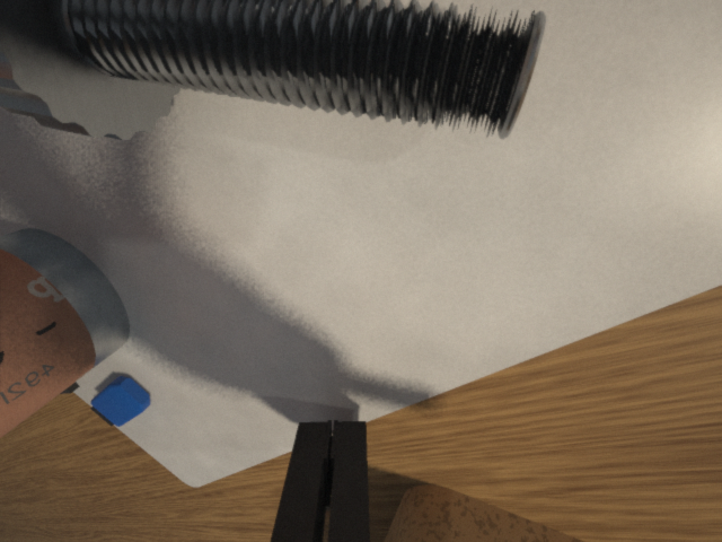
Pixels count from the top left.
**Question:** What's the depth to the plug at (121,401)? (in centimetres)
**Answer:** 15.7

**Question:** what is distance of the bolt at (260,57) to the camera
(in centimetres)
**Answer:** 4.9

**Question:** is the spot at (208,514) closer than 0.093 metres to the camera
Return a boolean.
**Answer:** false

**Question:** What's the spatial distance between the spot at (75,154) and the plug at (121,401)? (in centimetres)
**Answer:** 11.1

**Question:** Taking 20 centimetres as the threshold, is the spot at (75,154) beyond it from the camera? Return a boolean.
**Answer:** false

